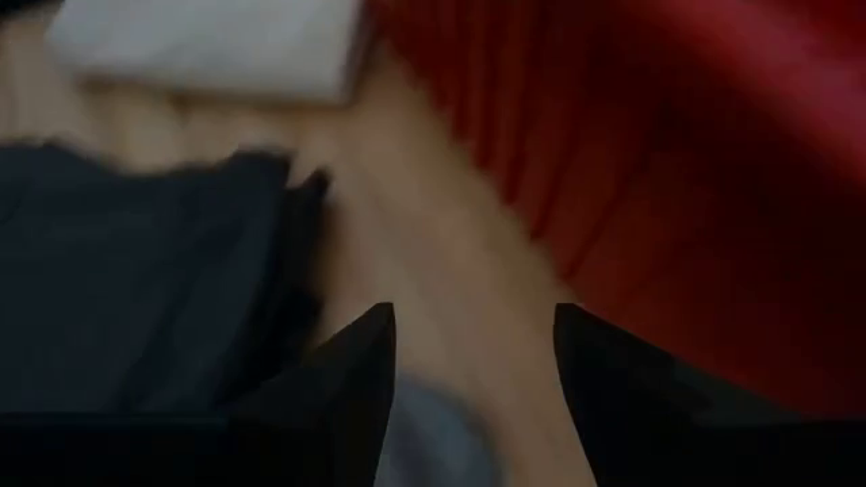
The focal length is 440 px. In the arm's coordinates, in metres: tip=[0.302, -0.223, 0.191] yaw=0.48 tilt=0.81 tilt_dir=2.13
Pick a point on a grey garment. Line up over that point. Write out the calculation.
Grey garment: at (437, 452)
Where the gripper would land: (478, 404)
Gap right in the image ≈ -0.023 m
Gap up in the image ≈ -0.029 m
Image right, in the arm's axes = (cos(yaw), sin(yaw)) = (cos(0.48), sin(0.48)) = (0.887, 0.462)
Image up, in the arm's axes = (-sin(yaw), cos(yaw)) = (-0.462, 0.887)
Move = gap right × image right + gap up × image up = -0.023 × (0.887, 0.462) + (-0.029) × (-0.462, 0.887) = (-0.007, -0.036) m
New position = tip + move = (0.302, -0.223) + (-0.007, -0.036) = (0.295, -0.259) m
Distance to move = √((-0.007)² + (-0.036)²) = 0.037 m
Lined up before moving (within 0.02 m)? 0.037 ≥ 0.02, so no
